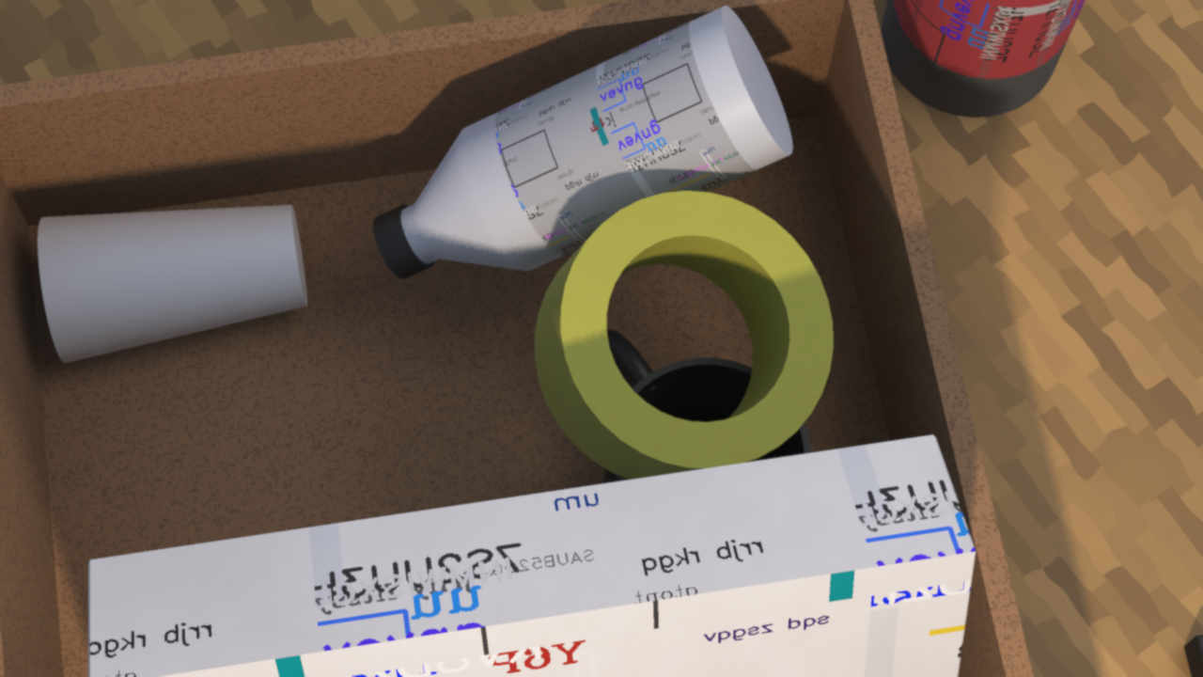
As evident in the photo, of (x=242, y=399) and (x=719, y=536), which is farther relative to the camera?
(x=242, y=399)

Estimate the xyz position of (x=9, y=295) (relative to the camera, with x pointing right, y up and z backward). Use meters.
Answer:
(-0.259, 0.019, -0.964)

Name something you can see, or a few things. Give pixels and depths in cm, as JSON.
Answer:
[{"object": "cup", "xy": [164, 274], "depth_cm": 96.5}]

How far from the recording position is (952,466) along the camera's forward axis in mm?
886

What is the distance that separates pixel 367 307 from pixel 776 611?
33.0cm

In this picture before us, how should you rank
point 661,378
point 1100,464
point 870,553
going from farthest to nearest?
1. point 1100,464
2. point 661,378
3. point 870,553

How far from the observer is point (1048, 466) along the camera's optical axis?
3.297 feet

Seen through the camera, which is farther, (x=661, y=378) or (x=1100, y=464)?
(x=1100, y=464)

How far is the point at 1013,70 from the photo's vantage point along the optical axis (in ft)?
3.37

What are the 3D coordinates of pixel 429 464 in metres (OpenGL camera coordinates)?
(-0.078, -0.057, -0.997)

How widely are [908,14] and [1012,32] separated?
0.06 metres

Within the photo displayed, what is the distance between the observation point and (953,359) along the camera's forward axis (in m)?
0.89

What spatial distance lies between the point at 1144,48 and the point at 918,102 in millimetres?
117

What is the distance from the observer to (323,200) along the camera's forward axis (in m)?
1.04

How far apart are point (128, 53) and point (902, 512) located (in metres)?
0.50

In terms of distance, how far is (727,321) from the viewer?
102.5cm

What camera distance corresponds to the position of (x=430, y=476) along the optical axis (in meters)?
0.99

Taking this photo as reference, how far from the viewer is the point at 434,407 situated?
100.7 centimetres
